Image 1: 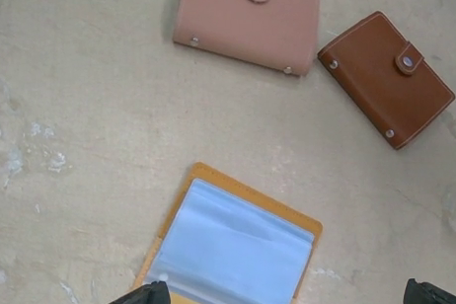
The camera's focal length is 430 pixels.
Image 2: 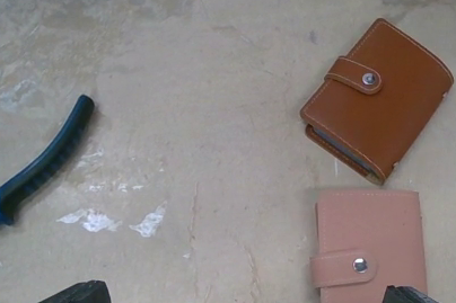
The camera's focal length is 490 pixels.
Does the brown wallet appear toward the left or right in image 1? right
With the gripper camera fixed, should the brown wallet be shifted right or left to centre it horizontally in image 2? left
